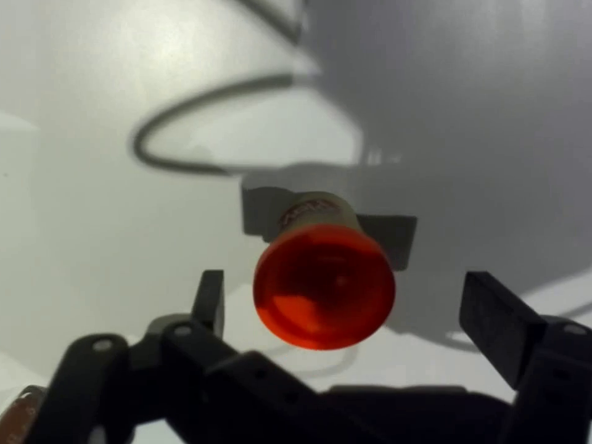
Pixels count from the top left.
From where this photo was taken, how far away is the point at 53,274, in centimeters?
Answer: approx. 22 cm
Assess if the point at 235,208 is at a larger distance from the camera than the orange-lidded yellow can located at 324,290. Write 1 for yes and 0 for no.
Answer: 1
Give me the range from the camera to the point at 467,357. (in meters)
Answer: approx. 0.25 m
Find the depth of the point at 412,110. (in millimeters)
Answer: approx. 191 mm
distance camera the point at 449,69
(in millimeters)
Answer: approx. 184 mm
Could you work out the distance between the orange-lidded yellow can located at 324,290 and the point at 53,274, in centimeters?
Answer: approx. 15 cm
